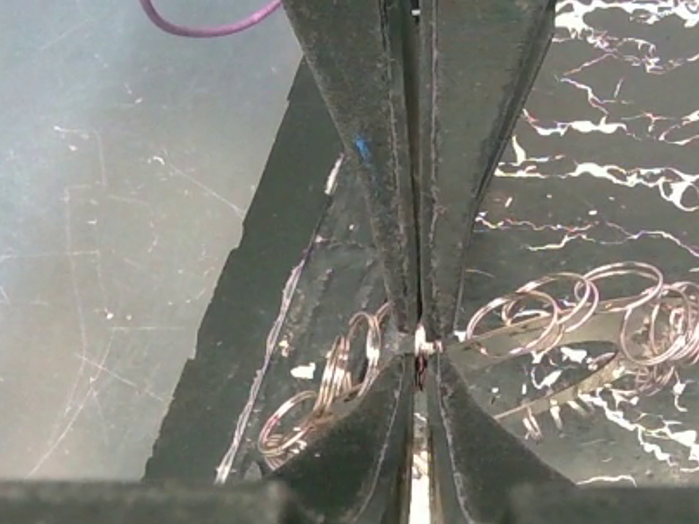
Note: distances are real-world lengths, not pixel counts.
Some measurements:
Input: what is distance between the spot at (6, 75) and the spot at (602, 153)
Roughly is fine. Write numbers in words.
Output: fifty-two centimetres
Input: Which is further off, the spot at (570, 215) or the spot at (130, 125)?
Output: the spot at (130, 125)
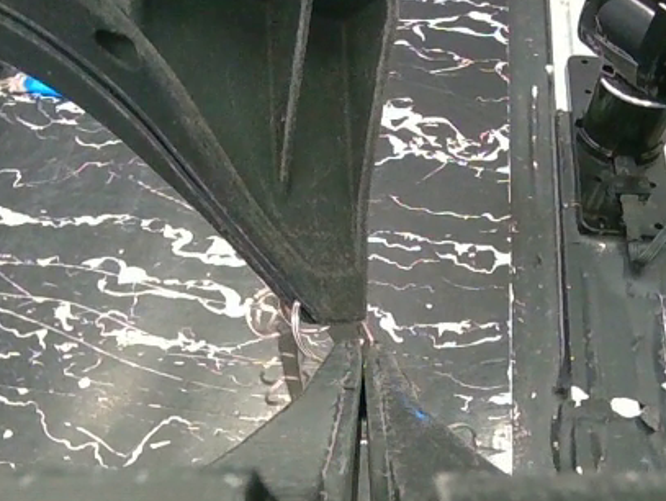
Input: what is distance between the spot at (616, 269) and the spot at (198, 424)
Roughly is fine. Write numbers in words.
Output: twenty-nine centimetres
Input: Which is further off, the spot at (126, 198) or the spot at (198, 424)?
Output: the spot at (126, 198)
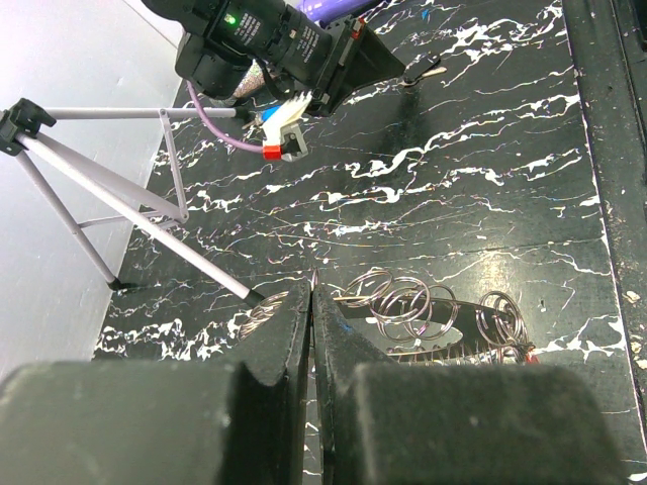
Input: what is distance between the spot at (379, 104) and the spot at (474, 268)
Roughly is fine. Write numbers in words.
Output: twenty-five centimetres
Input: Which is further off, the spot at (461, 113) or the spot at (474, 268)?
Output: the spot at (461, 113)
